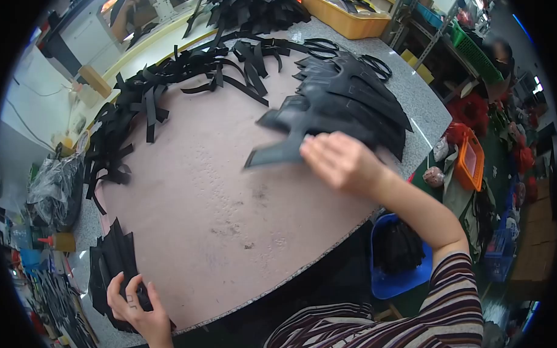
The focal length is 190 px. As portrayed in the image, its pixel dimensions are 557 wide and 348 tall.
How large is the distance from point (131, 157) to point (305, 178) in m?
0.407

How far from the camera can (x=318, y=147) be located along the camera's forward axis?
27.2 centimetres

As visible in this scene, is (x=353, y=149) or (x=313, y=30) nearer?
(x=353, y=149)

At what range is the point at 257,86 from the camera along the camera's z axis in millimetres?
384

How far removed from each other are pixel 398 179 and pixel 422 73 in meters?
1.439

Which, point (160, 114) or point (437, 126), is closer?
point (160, 114)

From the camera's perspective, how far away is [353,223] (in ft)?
1.067

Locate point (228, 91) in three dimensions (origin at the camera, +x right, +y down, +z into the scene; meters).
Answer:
(-0.116, -0.194, 0.394)

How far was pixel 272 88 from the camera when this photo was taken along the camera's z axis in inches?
15.49

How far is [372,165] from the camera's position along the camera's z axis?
24.7cm

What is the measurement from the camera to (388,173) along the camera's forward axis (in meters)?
0.249

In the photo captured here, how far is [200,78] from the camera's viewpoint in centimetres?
38.7

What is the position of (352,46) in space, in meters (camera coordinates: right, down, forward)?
(0.230, -0.405, 0.450)

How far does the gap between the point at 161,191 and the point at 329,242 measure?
348 mm

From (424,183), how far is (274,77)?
1.316 meters

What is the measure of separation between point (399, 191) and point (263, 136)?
265 millimetres

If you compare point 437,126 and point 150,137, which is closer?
point 150,137

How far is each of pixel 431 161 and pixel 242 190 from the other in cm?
152.9

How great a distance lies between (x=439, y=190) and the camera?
1027mm

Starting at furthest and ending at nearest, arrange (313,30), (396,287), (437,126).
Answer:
(396,287)
(313,30)
(437,126)

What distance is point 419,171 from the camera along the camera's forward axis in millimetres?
1093

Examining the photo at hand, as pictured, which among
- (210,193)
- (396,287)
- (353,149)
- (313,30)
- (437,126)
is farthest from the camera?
(396,287)

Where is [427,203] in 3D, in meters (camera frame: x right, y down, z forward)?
(0.256, 0.048, 0.241)
